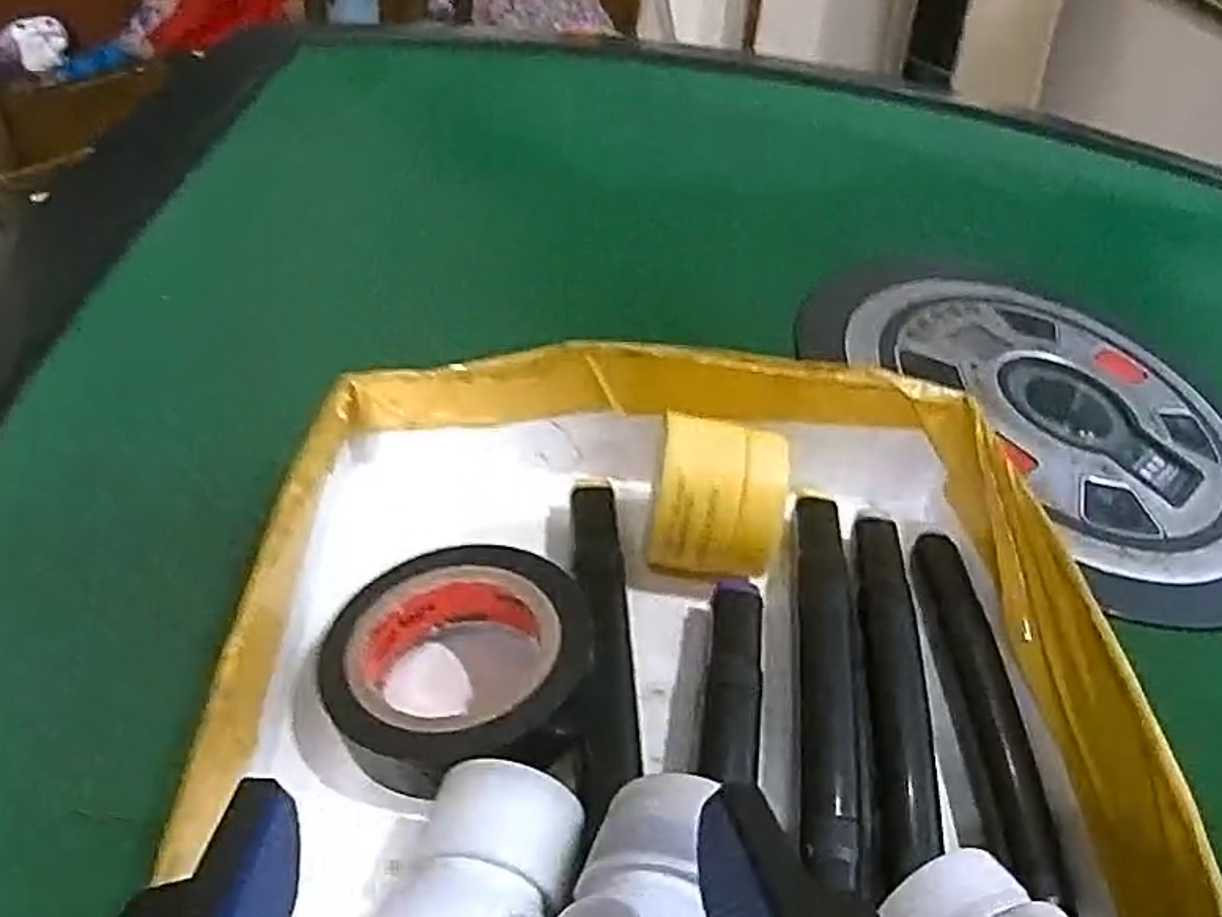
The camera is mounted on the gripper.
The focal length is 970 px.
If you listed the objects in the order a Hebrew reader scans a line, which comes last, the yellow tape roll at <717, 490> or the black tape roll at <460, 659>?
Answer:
The black tape roll.
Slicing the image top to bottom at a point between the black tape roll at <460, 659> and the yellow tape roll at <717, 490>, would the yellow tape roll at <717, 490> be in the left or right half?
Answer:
Right.
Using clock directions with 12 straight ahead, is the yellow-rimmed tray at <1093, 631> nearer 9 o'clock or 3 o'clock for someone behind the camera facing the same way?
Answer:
3 o'clock.
